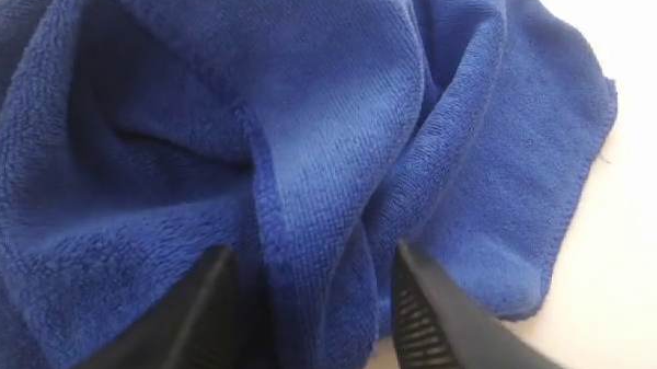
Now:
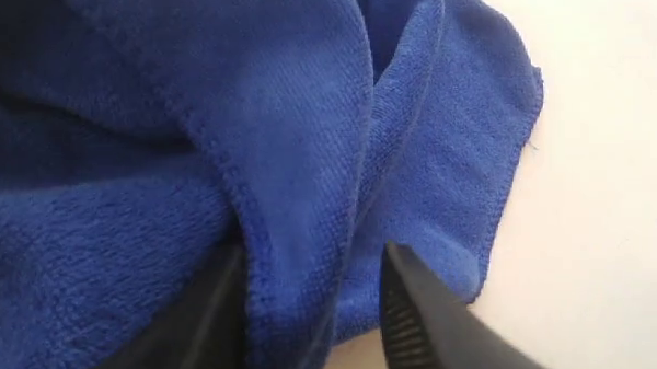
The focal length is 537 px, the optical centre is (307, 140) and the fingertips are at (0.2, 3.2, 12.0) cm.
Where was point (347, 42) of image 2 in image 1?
[401, 71]
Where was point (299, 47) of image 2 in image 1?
[359, 77]
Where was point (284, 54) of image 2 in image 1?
[345, 84]
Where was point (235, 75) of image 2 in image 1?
[303, 102]
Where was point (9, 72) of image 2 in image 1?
[124, 111]
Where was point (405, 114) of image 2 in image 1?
[464, 130]
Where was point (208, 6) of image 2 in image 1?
[282, 44]
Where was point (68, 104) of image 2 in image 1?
[171, 135]
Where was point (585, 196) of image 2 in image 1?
out of view
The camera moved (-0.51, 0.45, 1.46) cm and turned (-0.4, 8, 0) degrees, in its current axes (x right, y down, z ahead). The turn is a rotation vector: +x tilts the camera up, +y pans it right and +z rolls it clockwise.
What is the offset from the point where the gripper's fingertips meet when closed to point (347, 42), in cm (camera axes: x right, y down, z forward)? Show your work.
Match in image 1: (401, 71)
Lens distortion: small
Without the rotation = (401, 71) rotated by (0.4, -8, 0) degrees = (325, 68)
Disparity in y = 68 − 42 = 26 px
Pixels from centre = 68 − 140 = -72 px
Depth = (focal length × move down − pixels from centre × move ahead) ÷ disparity = (537 × 0.45 − (-72) × 1.46) ÷ 26 = (241.65 − (-105.12)) ÷ 26 = 346.77 ÷ 26 = 13.3 cm
Right of the camera = (x − centre x) × depth ÷ focal length = (347 − 307) × 13.3 ÷ 537 = 1.0 cm
Down from the camera = (y − centre y) × depth ÷ focal length = (42 − 140) × 13.3 ÷ 537 = -2.4 cm
Offset = (right, down, depth) − fingertips = (1.0, -2.4, 13.3) − (0.2, 3.2, 12.0) = (0.8, -5.6, 1.3) cm
Between the fingers? no
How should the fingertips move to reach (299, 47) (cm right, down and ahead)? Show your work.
Match in image 1: (359, 77)
Lens distortion: small
Without the rotation = (359, 77) rotated by (0.4, -8, 0) degrees = (284, 73)
Disparity in y = 73 − 47 = 26 px
Pixels from centre = 73 − 140 = -67 px
Depth = (focal length × move down − pixels from centre × move ahead) ÷ disparity = (537 × 0.45 − (-67) × 1.46) ÷ 26 = (241.65 − (-97.82)) ÷ 26 = 339.47 ÷ 26 = 13.1 cm
Right of the camera = (x − centre x) × depth ÷ focal length = (299 − 307) × 13.1 ÷ 537 = -0.2 cm
Down from the camera = (y − centre y) × depth ÷ focal length = (47 − 140) × 13.1 ÷ 537 = -2.3 cm
Offset = (right, down, depth) − fingertips = (-0.2, -2.3, 13.1) − (0.2, 3.2, 12.0) = (-0.4, -5.5, 1.1) cm
Between the fingers? no
